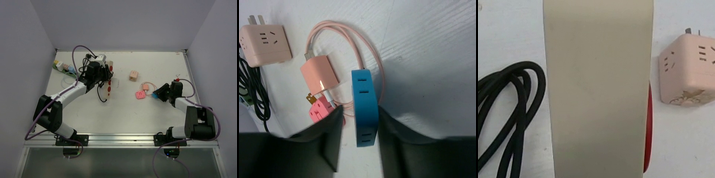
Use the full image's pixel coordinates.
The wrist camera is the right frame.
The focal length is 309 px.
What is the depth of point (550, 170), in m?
0.285
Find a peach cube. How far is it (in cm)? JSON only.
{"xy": [694, 69], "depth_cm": 29.6}
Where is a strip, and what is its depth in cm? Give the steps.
Location: (596, 85)
Edge pixels: (552, 148), (644, 148)
Size in pixels = 644 - 552 = 92 px
Physical size: about 2.7 cm
Depth = focal length * physical size / size in pixels = 309 * 2.7 / 92 = 9.1 cm
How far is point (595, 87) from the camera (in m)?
0.083
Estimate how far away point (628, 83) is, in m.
0.084
